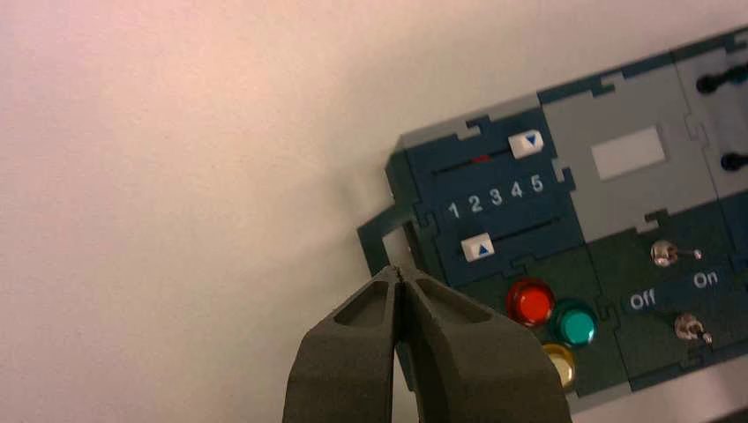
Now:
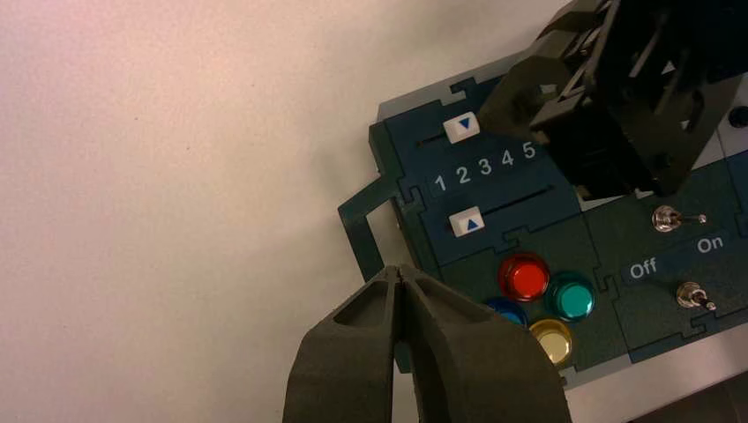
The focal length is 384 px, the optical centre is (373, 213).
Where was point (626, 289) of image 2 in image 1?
[627, 319]
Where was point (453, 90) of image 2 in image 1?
[469, 125]
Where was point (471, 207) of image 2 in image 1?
[482, 233]
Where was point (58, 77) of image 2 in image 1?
[96, 95]
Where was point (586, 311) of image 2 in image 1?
[588, 338]
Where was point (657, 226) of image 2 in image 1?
[656, 260]
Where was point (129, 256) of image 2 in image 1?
[147, 267]
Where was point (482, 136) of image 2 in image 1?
[494, 168]
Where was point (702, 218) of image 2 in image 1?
[697, 254]
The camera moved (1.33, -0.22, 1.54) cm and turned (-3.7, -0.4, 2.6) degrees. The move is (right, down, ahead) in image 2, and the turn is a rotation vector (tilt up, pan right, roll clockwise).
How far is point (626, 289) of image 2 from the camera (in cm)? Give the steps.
Same point in image 1: (627, 319)
Lens distortion: small
With the camera's turn undone = (627, 319) rotated by (3.7, 0.4, -2.6) degrees = (631, 282)
Shift in y = 282 - 289 = -7 px, too small to triangulate
Depth by eye ≈ 24.8 cm
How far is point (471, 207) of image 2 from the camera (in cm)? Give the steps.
Same point in image 1: (482, 233)
Lens distortion: small
With the camera's turn undone = (482, 233) rotated by (3.7, 0.4, -2.6) degrees = (485, 203)
Shift in x = 485 - 471 = 14 px
Pixels from centre = 485 - 373 = 112 px
Depth = (focal length × move right - pixels from centre × move ahead) / shift = (384 × 1.33 - 112 × 1.54) / 14 = (510.72 - 172.48) / 14 = 338.24 / 14 = 24.2 cm
